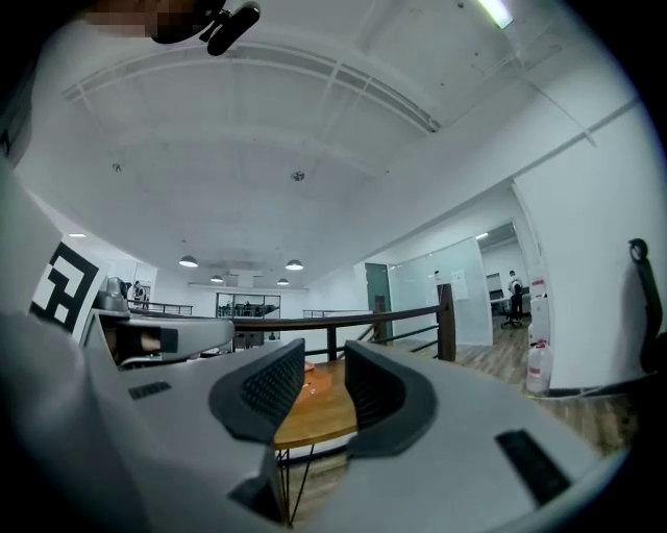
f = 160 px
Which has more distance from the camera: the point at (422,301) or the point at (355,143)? point at (422,301)
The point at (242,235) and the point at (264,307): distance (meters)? 3.75
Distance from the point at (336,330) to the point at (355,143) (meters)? 2.61
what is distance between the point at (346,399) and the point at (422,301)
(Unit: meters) 4.14
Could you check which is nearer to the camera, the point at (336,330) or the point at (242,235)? point at (336,330)
